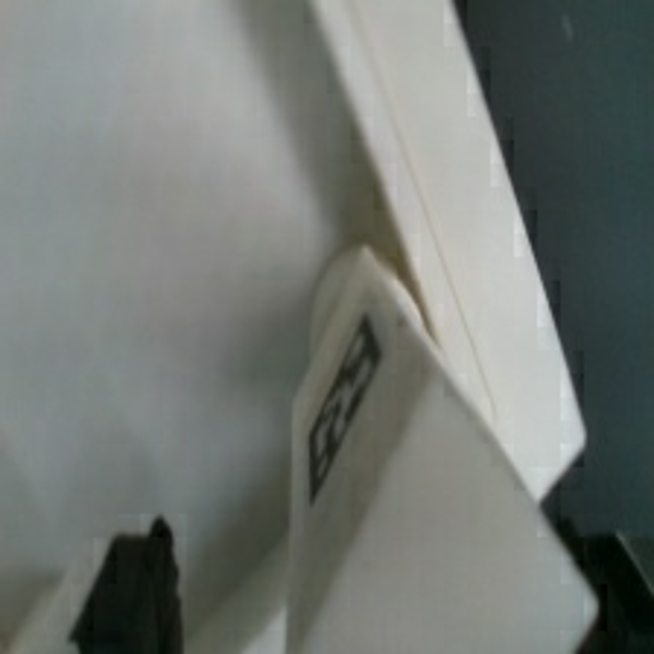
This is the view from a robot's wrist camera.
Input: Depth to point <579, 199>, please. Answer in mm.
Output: 152 millimeters
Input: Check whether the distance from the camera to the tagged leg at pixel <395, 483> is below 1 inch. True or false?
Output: false
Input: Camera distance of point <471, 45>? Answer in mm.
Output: 143 millimeters
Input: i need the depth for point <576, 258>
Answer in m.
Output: 0.155 meters
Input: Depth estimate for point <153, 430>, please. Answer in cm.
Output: 15.0 centimeters
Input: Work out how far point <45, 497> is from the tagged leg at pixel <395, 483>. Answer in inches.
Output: 5.5 inches
